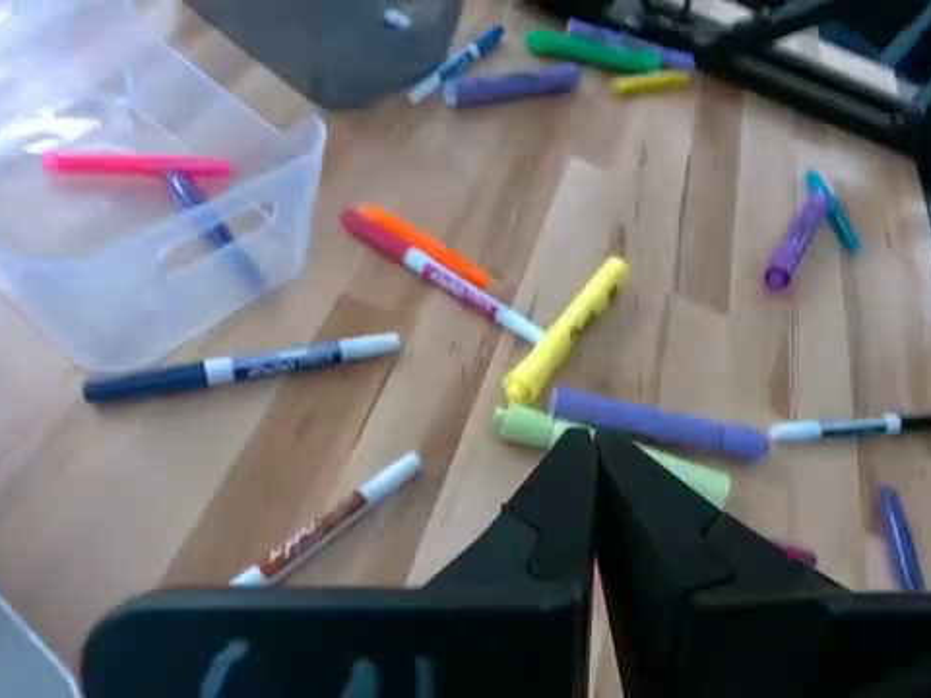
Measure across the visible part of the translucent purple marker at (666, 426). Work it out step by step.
Real size ~ 12.0 cm
Edges: (549, 402), (766, 447)
Apparent size = sqrt((766 - 549)**2 + (447 - 402)**2) = 222 px
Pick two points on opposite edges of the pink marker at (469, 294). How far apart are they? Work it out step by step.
Real size ~ 13.5 cm
Edges: (342, 216), (542, 338)
Apparent size = sqrt((542 - 342)**2 + (338 - 216)**2) = 234 px
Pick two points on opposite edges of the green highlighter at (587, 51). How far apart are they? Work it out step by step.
Real size ~ 12.2 cm
Edges: (525, 39), (660, 66)
Apparent size = sqrt((660 - 525)**2 + (66 - 39)**2) = 138 px
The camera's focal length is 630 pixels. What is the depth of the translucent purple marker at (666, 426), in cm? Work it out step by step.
Depth = focal length * real size / apparent size = 630 * 12.0 / 222 = 34.1 cm
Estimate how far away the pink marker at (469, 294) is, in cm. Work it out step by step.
Depth = focal length * real size / apparent size = 630 * 13.5 / 234 = 36.3 cm
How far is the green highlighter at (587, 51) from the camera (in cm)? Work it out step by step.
Depth = focal length * real size / apparent size = 630 * 12.2 / 138 = 55.7 cm
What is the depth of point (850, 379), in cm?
40.4
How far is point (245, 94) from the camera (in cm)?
40.8
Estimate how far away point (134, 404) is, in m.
0.272
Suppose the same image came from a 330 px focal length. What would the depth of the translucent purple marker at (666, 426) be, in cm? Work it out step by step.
Depth = focal length * real size / apparent size = 330 * 12.0 / 222 = 17.8 cm
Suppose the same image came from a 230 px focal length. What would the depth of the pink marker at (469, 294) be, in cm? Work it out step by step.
Depth = focal length * real size / apparent size = 230 * 13.5 / 234 = 13.3 cm
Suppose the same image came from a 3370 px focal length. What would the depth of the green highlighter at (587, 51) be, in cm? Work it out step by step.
Depth = focal length * real size / apparent size = 3370 * 12.2 / 138 = 297.9 cm
